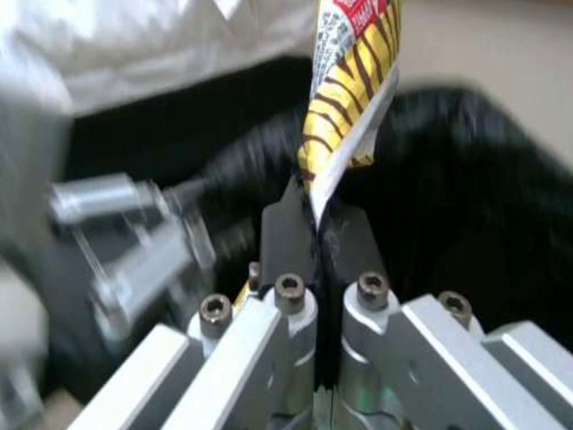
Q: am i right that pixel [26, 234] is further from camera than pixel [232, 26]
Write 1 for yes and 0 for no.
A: 0
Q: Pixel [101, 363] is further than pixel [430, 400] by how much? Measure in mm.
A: Pixel [101, 363] is farther by 61mm.
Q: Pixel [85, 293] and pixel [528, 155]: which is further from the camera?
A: It's pixel [528, 155].
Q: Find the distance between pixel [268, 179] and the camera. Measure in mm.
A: Close to 192mm.
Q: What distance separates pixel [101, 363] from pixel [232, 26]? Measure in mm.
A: They're about 497mm apart.
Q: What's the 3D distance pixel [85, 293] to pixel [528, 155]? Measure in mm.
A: Just about 199mm.
